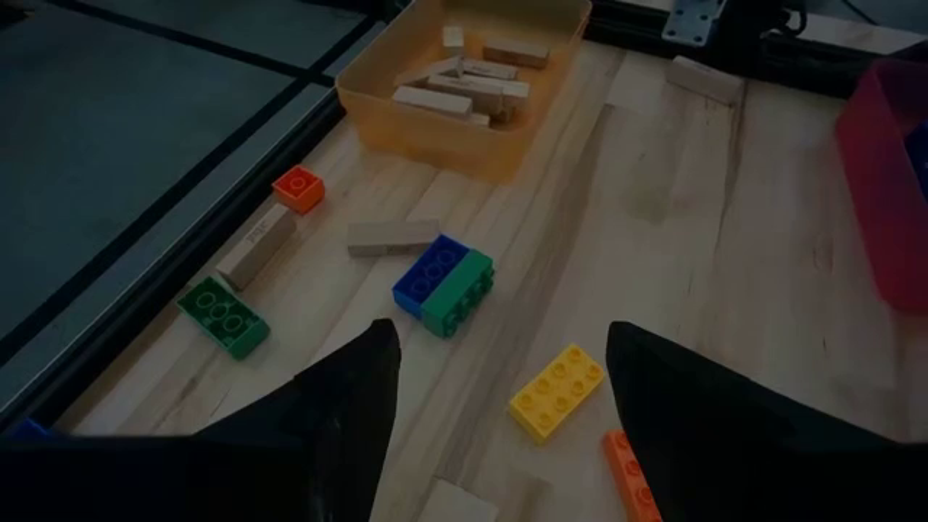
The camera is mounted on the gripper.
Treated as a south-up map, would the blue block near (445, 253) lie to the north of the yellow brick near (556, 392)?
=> no
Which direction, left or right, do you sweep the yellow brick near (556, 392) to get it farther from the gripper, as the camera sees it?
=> right
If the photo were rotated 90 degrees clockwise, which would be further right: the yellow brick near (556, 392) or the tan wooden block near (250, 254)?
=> the tan wooden block
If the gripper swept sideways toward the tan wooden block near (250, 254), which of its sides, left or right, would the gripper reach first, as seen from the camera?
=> right
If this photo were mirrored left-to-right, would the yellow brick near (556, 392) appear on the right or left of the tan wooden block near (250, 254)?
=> left
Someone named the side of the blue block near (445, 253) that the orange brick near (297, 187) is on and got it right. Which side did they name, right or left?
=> left
